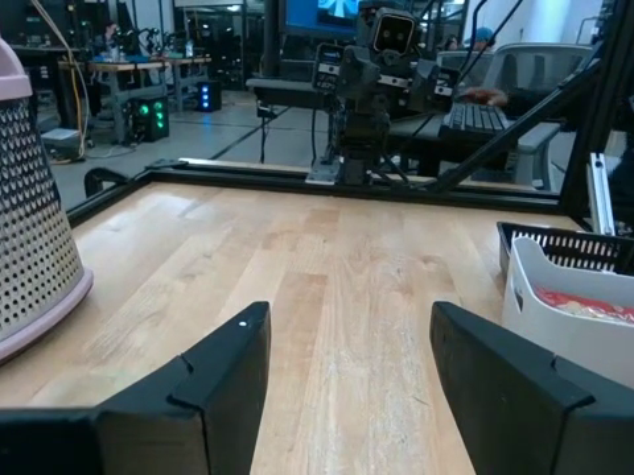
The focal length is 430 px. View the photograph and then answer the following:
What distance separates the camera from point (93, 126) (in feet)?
14.88

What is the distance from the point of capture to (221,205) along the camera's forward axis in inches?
26.64

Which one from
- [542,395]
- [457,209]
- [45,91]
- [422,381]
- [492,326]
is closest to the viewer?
[542,395]

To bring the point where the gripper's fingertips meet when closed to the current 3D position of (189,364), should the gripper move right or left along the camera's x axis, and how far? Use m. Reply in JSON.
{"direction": "left", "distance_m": 0.030}

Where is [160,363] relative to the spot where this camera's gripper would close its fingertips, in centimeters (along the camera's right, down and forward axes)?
(-13.2, 8.0, 22.5)

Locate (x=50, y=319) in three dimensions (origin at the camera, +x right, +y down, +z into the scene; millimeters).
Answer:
(-217, 67, 341)

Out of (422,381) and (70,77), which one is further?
(70,77)

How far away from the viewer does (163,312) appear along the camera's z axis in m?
0.40

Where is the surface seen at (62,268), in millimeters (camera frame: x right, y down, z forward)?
(-222, 27, 366)

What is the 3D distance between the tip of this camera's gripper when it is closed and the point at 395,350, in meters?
0.27

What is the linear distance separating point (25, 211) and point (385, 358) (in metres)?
0.31

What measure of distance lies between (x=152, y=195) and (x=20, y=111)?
0.39m

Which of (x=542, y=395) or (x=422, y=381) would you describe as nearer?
(x=542, y=395)

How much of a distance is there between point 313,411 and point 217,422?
0.829ft

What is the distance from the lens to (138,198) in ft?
2.24

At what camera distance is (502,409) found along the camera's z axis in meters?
0.07

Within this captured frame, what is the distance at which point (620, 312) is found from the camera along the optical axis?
1.192ft

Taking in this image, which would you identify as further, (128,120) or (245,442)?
(128,120)

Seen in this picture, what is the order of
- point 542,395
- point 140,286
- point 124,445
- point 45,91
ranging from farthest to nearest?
point 45,91
point 140,286
point 542,395
point 124,445

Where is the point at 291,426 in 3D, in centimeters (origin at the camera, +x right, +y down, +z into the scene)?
(-1.7, 12.8, 28.5)

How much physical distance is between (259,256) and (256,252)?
0.042 feet

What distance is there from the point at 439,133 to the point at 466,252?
1.485ft

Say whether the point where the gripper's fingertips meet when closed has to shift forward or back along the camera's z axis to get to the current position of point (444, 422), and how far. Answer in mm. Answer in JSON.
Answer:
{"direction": "forward", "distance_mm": 186}

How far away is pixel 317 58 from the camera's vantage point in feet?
1.76

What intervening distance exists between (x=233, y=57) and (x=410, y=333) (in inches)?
195.03

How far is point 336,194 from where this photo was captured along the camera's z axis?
2.434 feet

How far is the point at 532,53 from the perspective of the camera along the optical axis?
1.55 metres
